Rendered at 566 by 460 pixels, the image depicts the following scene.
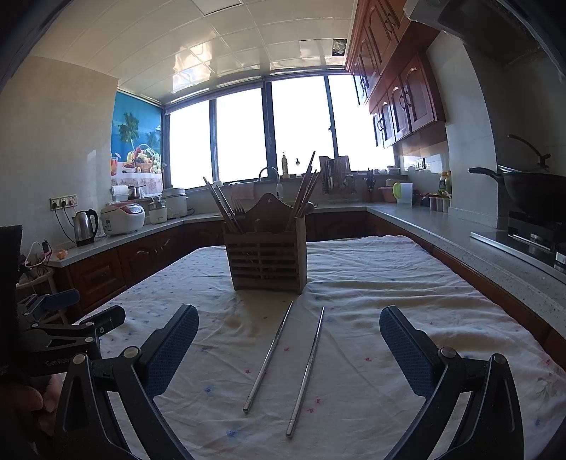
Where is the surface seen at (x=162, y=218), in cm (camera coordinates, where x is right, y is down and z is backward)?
(-105.1, -20.6, -161.2)

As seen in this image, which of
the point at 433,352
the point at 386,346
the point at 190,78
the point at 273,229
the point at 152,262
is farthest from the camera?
the point at 190,78

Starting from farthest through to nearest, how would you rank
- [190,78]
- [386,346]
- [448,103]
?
[190,78] → [448,103] → [386,346]

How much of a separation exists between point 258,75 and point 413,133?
1836 mm

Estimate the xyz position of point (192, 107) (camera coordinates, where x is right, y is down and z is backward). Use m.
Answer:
(-1.153, -1.642, -2.092)

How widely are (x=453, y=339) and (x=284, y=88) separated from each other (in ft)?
8.261

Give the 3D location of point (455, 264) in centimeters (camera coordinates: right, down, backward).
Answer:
(38.7, 5.0, -39.0)

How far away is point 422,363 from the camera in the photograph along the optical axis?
0.062 m

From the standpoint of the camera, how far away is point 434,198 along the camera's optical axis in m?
0.988

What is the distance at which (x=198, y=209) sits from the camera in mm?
2168

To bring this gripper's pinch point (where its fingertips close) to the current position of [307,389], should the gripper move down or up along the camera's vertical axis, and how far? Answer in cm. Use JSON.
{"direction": "down", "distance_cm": 10.6}

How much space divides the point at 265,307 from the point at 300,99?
2.295 metres

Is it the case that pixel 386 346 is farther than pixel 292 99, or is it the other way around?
pixel 292 99

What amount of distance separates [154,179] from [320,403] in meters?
2.626

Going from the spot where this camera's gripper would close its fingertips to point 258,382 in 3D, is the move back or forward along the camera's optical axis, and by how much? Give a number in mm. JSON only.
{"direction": "forward", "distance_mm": 60}

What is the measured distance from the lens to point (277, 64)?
1.699m

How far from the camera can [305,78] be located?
1877 mm

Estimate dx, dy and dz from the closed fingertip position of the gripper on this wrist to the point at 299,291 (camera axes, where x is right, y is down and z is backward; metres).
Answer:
(0.021, 0.051, -0.260)

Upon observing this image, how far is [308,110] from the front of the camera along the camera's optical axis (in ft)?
6.475

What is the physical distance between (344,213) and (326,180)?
44.7 cm

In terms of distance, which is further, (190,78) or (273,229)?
(190,78)

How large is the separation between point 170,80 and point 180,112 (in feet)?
1.862

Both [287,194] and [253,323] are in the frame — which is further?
[287,194]

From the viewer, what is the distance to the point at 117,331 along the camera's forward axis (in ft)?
0.848

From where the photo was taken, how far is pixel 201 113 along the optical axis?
2.099 m

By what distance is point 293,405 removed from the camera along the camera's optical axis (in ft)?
0.521

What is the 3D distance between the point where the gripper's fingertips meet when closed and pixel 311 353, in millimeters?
139
